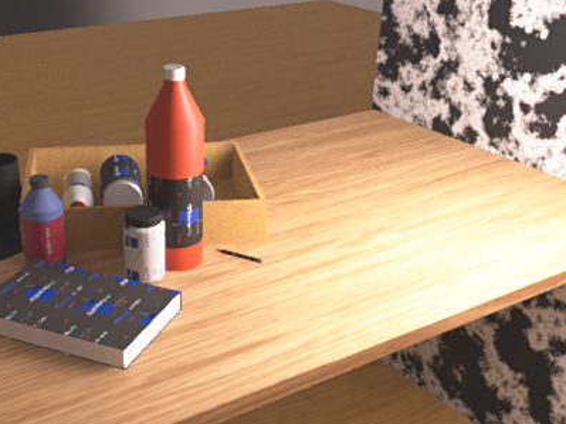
Q: please estimate depth for the bottle at column 176, row 169
Report lengths in feet. Digits only.
A: 4.0
Q: does point column 33, row 151 sit closer to the lens than point column 67, row 292 does
Yes or no?
A: no
Q: What distance is the jar at column 121, row 182 from the camera at? Report lengths in feet. Digits only.
A: 4.7
Q: the depth at point column 206, row 370? Report lengths in feet. Digits only.
A: 3.4
Q: Need to know if point column 58, row 169 is further from the camera than point column 166, row 234. Yes or no?
A: yes
Q: Tell me if point column 561, row 73 is beyond 2 ft from the camera. Yes or no?
A: yes
Q: What's the range from the camera to point column 233, row 177? Report lengths in feet. Digits only.
A: 5.4
Q: In the actual world, the bottle at column 176, row 169 is how far from the jar at column 121, row 182? Report lengths in feet. Digits only.
A: 0.8
